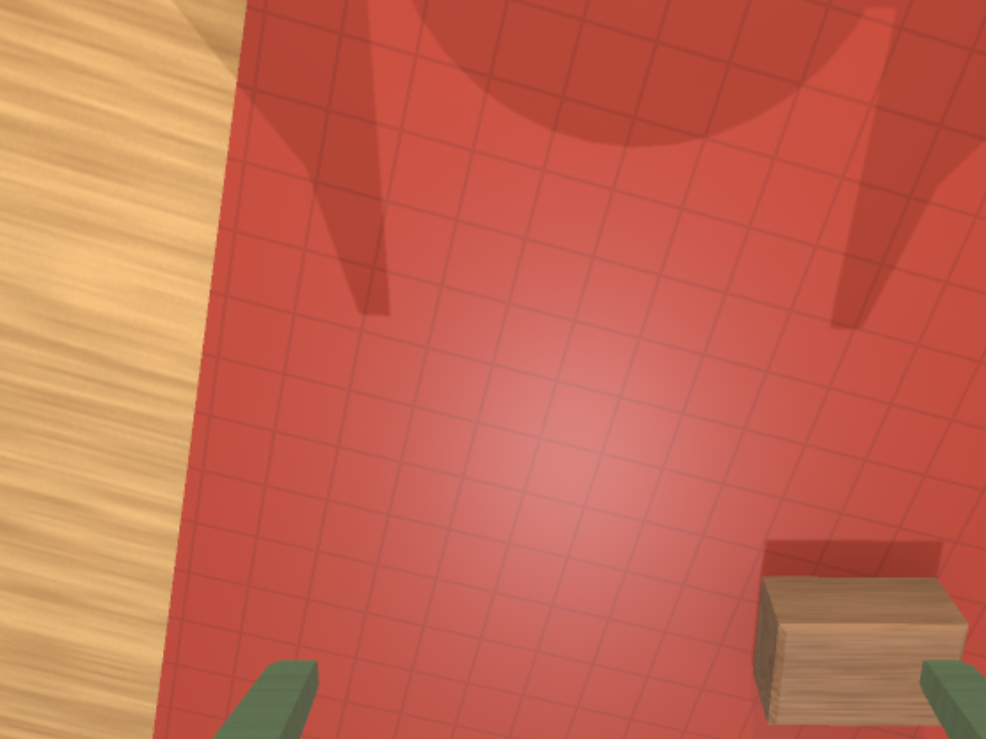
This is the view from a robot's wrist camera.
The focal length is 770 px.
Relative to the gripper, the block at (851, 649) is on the right.
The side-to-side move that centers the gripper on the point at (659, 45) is 10mm right.
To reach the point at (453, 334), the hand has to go left.
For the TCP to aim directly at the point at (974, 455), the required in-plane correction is 79mm right and 4mm up.
